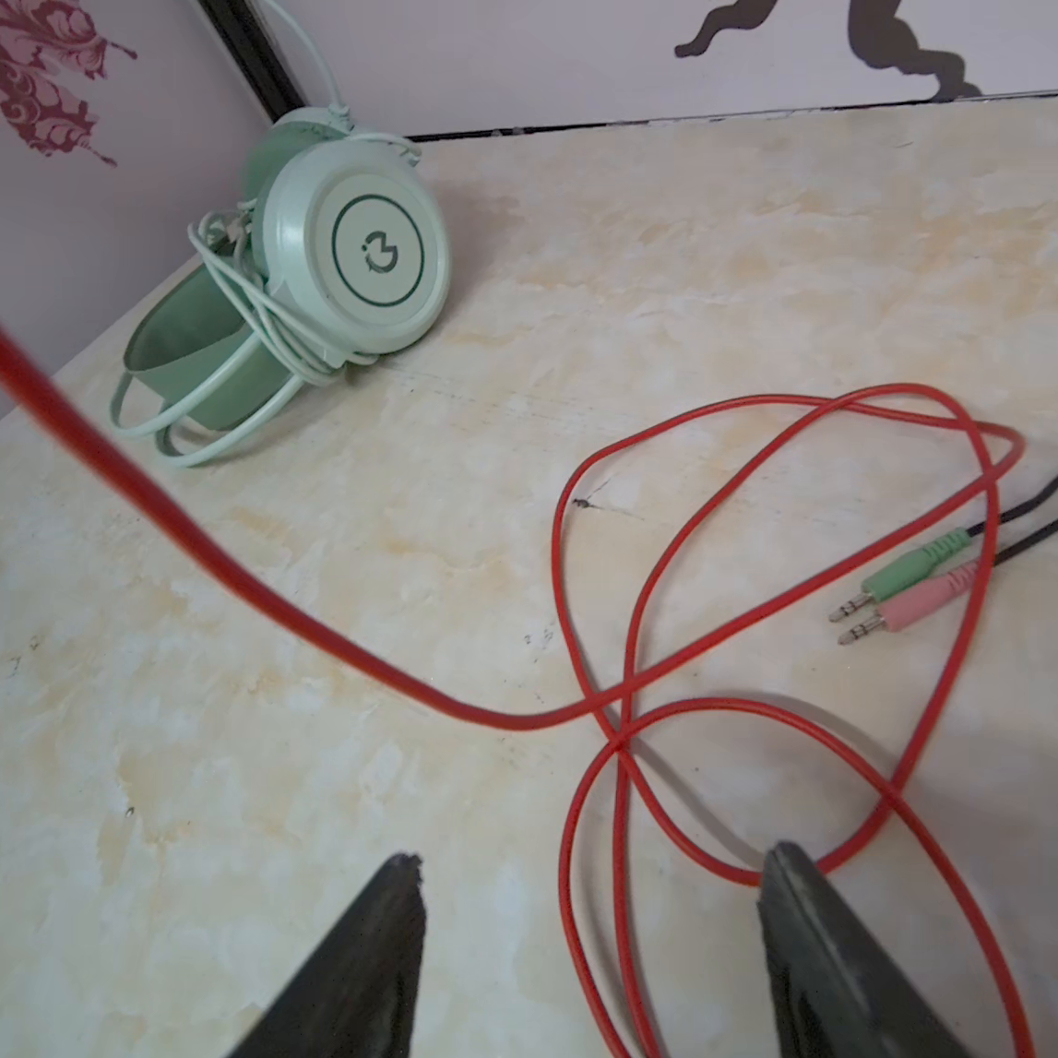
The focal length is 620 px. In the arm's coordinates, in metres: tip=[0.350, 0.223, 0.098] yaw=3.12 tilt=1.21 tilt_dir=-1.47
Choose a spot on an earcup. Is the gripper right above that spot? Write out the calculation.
Earcup: pixel (348, 220)
Going straight down, the gripper lands at: (685, 966)
Gap right in the picture ≈ -0.124 m
Gap up in the picture ≈ 0.290 m
Picture right, in the arm's axes = (cos(yaw), sin(yaw)) = (cos(3.12), sin(3.12)) = (-1.000, 0.022)
Picture up, in the arm's axes = (-sin(yaw), cos(yaw)) = (-0.022, -1.000)
Move = gap right × picture right + gap up × picture up = -0.124 × (-1.000, 0.022) + 0.290 × (-0.022, -1.000) = (0.118, -0.293) m
Target = tip + move = (0.350, 0.223) + (0.118, -0.293) = (0.468, -0.070) m
Length of the move = √(0.118² + (-0.293)²) = 0.316 m
Lined up (within 0.02 m)? 0.316 ≥ 0.02, so no
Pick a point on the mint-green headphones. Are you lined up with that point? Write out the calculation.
Mint-green headphones: pixel (316, 286)
Going straight down, the gripper lands at: (685, 966)
Gap right in the picture ≈ -0.143 m
Gap up in the picture ≈ 0.263 m
Picture right, in the arm's axes = (cos(yaw), sin(yaw)) = (cos(3.12), sin(3.12)) = (-1.000, 0.022)
Picture up, in the arm's axes = (-sin(yaw), cos(yaw)) = (-0.022, -1.000)
Move = gap right × picture right + gap up × picture up = -0.143 × (-1.000, 0.022) + 0.263 × (-0.022, -1.000) = (0.137, -0.266) m
Target = tip + move = (0.350, 0.223) + (0.137, -0.266) = (0.487, -0.043) m
Length of the move = √(0.137² + (-0.266)²) = 0.299 m
Lined up (within 0.02 m)? 0.299 ≥ 0.02, so no
